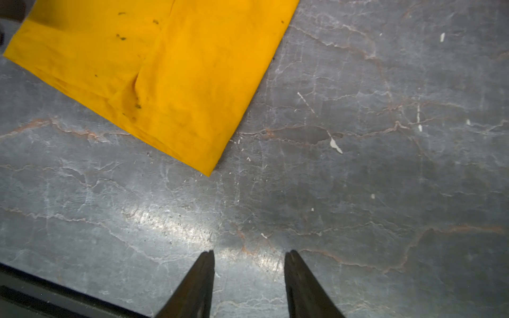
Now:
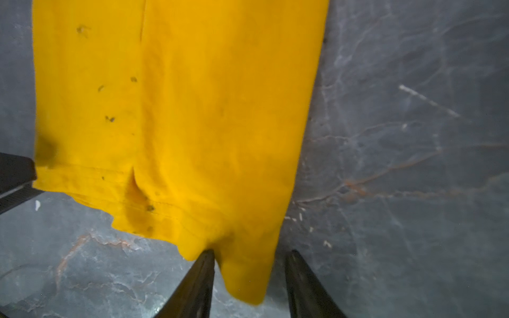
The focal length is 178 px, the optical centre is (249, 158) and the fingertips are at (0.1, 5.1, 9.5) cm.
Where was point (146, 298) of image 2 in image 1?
[97, 183]
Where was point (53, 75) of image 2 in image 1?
out of view
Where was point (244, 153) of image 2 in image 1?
[220, 91]
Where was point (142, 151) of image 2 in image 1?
[149, 66]
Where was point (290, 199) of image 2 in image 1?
[236, 129]
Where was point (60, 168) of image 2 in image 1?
[48, 53]
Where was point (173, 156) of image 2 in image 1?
[172, 77]
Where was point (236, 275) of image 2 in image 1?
[194, 159]
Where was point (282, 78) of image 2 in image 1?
[250, 65]
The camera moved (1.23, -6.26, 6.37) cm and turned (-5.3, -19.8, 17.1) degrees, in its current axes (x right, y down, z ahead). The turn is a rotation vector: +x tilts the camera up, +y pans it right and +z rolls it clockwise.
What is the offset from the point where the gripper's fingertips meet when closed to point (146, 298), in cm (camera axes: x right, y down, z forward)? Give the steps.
Match in image 1: (97, 183)
Lens distortion: small
Without the rotation = (97, 183) rotated by (5.3, 19.8, -17.1) degrees = (191, 191)
Disparity in y = 191 - 298 = -107 px
Pixels from centre = 191 - 158 = 33 px
Depth = (focal length · move down - pixels from centre · move ahead) / disparity = (178 · (-6.26) - 33 · 6.37) / (-107) = (-1114.28 - 210.21) / (-107) = -1324.49 / (-107) = 12.4 cm
Right of the camera ≈ -7.2 cm
Down from the camera ≈ 9.1 cm
Offset = (right, down, depth) - fingertips = (-7.2, 9.1, 12.4) - (0.1, 5.1, 9.5) = (-7.3, 4.0, 2.9) cm
Is that point where the fingertips would close? no
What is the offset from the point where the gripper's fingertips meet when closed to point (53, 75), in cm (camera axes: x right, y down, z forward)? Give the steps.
Match in image 1: out of view, so can't triangulate
Depth ≈ 13.0 cm
Right of the camera ≈ -14.4 cm
Down from the camera ≈ -5.7 cm
Offset = (right, down, depth) - fingertips = (-14.4, -5.7, 13.0) - (0.1, 5.1, 9.5) = (-14.5, -10.8, 3.5) cm
Is that point where the fingertips would close? no
